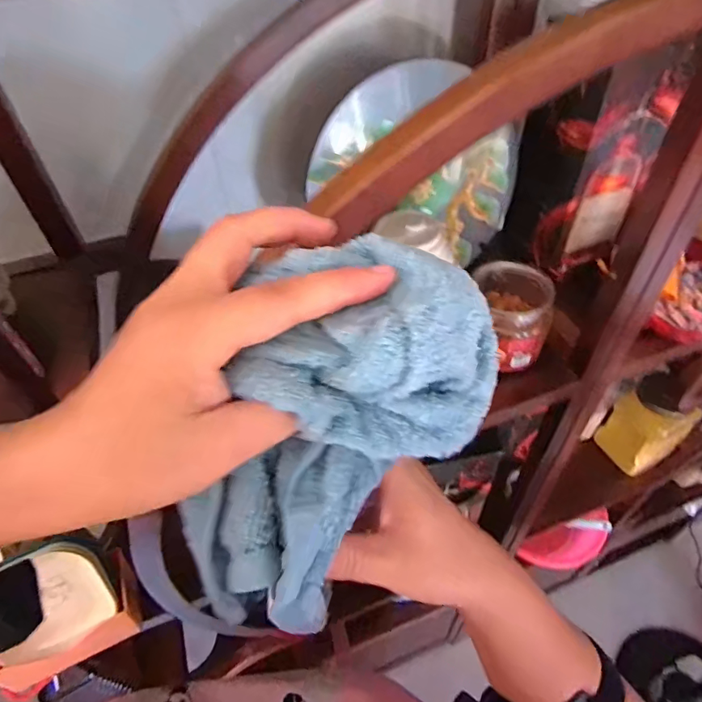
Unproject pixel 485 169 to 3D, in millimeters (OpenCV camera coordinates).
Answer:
(180, -243, 652)

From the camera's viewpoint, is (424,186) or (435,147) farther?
(424,186)

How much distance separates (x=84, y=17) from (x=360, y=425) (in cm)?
60.1

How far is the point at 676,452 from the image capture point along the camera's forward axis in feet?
3.742

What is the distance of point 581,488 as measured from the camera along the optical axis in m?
1.251

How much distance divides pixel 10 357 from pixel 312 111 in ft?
1.655

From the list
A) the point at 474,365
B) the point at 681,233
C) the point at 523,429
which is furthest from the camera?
the point at 523,429

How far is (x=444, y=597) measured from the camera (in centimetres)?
26.4

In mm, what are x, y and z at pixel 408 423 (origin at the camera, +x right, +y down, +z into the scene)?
(23, 29, 197)

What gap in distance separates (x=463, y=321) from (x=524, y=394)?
0.464 m

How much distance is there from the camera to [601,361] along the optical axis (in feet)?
1.935

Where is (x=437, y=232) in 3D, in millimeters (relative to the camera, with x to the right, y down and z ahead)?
(99, -135, 556)

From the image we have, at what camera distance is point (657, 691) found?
1706 millimetres

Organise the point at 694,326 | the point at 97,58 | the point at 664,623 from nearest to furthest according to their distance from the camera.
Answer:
the point at 97,58 → the point at 694,326 → the point at 664,623

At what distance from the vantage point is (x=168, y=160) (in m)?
0.557

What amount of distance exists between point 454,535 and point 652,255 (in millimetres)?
373

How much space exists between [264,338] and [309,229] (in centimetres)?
6.2

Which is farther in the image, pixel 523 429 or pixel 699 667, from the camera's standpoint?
pixel 699 667

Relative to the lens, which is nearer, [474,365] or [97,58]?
[474,365]

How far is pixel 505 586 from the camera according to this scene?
282mm

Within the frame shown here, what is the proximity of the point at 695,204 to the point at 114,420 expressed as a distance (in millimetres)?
507

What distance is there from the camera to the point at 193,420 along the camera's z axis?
0.177m

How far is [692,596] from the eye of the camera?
1625mm
